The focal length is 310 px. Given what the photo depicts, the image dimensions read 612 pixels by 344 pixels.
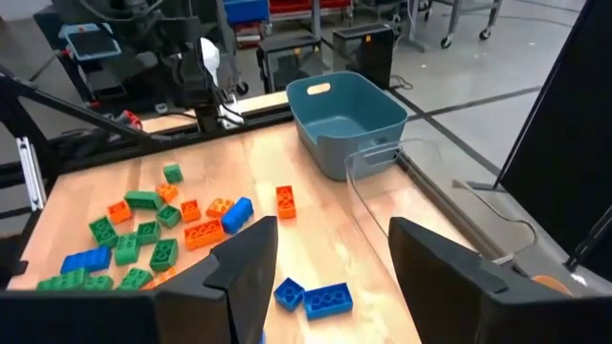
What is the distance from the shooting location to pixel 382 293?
1.458ft

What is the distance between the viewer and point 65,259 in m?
0.497

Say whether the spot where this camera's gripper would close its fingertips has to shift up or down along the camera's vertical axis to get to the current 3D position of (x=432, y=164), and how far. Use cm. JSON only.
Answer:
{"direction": "up", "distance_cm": 3.7}

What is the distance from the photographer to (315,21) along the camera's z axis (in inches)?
139.80

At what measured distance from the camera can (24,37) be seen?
423.8cm

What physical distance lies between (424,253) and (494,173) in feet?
6.896

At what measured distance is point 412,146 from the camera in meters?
0.667

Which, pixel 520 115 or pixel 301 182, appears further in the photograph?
pixel 520 115

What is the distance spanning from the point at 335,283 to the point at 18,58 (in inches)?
196.94

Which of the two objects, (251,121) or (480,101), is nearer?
(251,121)

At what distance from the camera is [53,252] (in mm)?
536

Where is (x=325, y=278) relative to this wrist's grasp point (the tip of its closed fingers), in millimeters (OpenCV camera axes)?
(16, 139, 359)

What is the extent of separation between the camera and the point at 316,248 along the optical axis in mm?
511

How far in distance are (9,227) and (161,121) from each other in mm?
1608

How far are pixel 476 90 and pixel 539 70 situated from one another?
2.601 feet

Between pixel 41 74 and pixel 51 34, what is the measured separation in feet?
5.551

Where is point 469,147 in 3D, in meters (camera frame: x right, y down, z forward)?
(1.086, -0.177, 2.078)

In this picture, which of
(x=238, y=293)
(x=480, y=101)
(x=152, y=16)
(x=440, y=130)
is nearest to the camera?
(x=238, y=293)

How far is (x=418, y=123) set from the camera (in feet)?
7.730

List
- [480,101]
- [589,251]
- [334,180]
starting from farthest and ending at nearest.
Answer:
[480,101], [589,251], [334,180]

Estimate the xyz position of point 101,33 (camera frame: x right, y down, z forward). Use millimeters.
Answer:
(-1469, -999, 2197)

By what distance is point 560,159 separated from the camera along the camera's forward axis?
4.420ft

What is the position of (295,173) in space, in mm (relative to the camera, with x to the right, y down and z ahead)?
(-27, -1, 662)

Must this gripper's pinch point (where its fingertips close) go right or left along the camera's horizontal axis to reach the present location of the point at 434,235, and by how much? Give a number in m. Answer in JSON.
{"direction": "right", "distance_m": 0.026}

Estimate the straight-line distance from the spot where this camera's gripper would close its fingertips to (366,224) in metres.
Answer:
0.449
